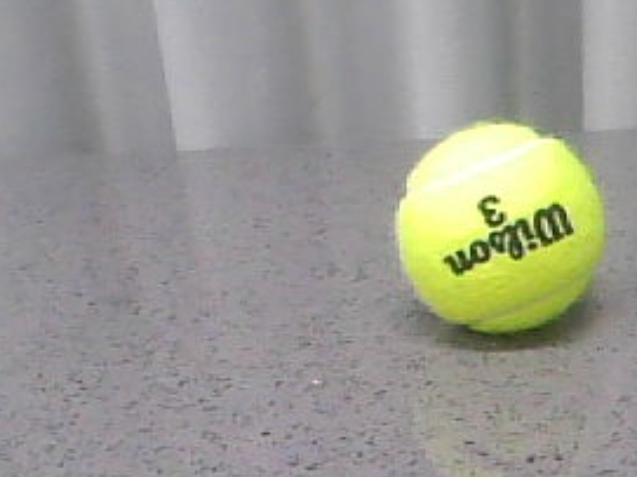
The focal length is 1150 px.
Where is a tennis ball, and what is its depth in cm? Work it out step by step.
Pixel: (504, 226)
Edge pixels: (396, 227), (605, 227)
Span in pixels = 605 − 396 = 209 px
True span ≈ 6.3 cm
Distance from the camera = focal length × true span ÷ span in pixels = 1150 × 6.3 ÷ 209 = 34.7 cm
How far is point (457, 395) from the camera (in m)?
0.336
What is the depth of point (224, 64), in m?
0.593
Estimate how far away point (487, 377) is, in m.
0.346
